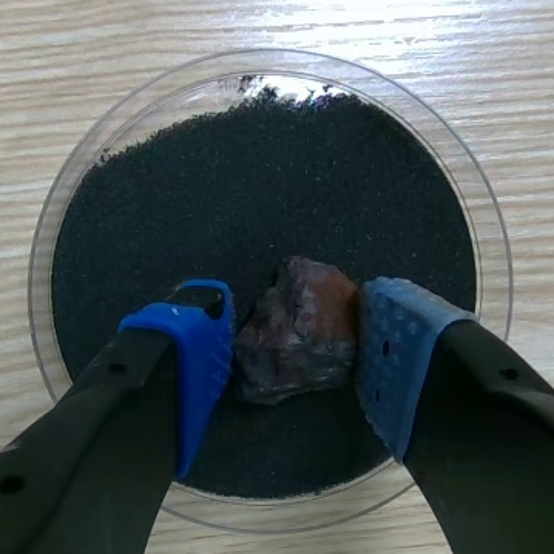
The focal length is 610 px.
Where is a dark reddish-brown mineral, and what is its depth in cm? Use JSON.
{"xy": [298, 340], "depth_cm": 13.4}
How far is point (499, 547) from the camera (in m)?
0.095
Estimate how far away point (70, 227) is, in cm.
12.1
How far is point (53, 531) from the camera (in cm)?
7.2
